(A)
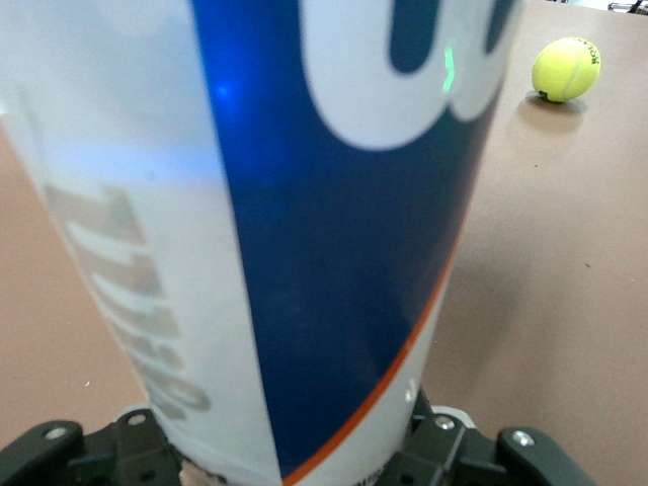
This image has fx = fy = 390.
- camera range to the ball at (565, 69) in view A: 17 inches
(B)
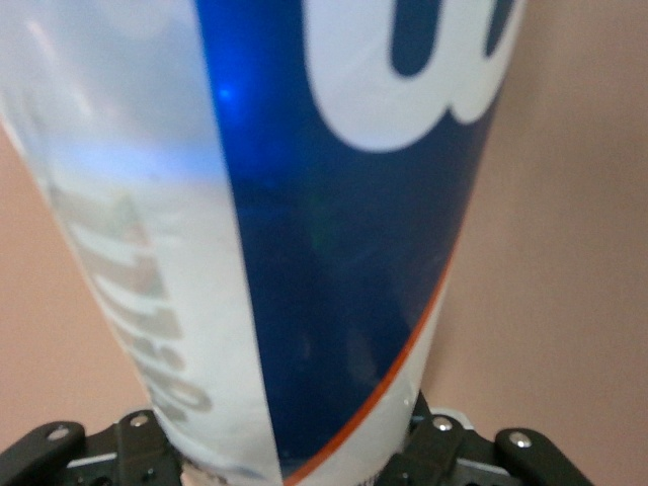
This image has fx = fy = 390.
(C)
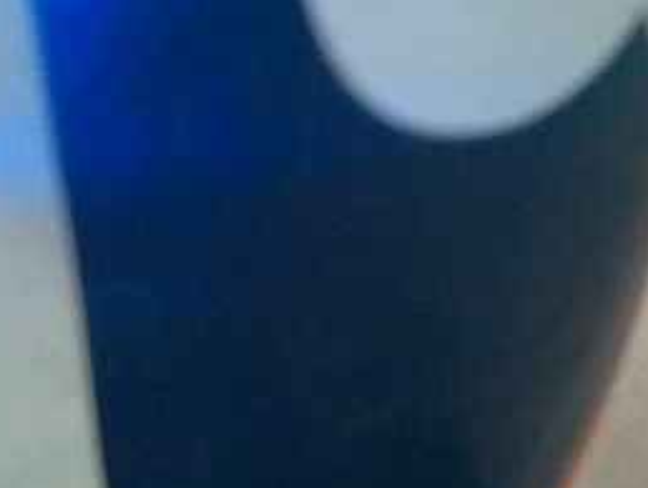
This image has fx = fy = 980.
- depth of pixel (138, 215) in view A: 2 inches
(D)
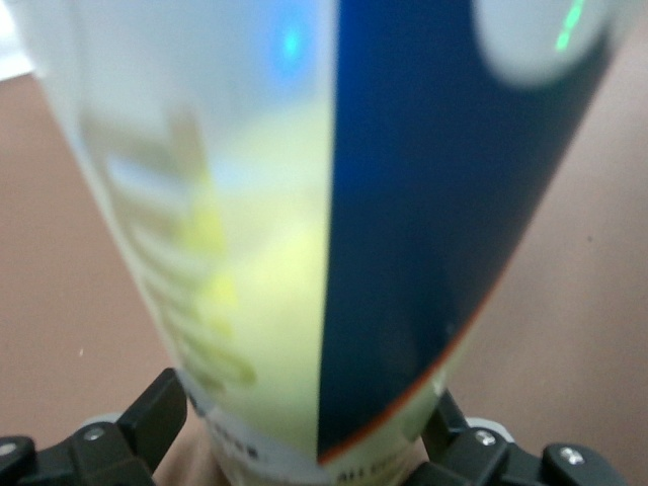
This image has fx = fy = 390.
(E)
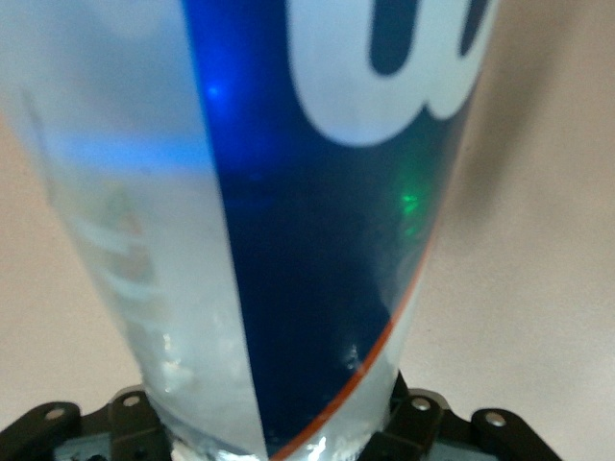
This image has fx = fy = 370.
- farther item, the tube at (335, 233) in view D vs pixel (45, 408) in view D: Pixel (45, 408) in view D
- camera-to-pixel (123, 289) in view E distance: 6 inches
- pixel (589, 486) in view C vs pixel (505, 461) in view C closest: Pixel (505, 461) in view C
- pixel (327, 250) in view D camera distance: 5 inches
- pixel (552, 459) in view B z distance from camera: 4 inches
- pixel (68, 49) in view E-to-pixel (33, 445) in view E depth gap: 1 inch
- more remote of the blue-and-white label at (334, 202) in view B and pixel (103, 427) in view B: Pixel (103, 427) in view B
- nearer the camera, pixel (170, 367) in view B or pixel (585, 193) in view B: Pixel (170, 367) in view B
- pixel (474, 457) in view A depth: 4 inches
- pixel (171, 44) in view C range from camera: 2 inches
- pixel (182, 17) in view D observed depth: 4 inches
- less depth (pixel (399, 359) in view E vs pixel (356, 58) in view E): Pixel (356, 58) in view E
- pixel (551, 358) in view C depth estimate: 3 inches
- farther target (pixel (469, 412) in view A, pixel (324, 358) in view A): Pixel (469, 412) in view A
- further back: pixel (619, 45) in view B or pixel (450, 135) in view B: Pixel (619, 45) in view B
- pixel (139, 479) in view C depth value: 2 inches
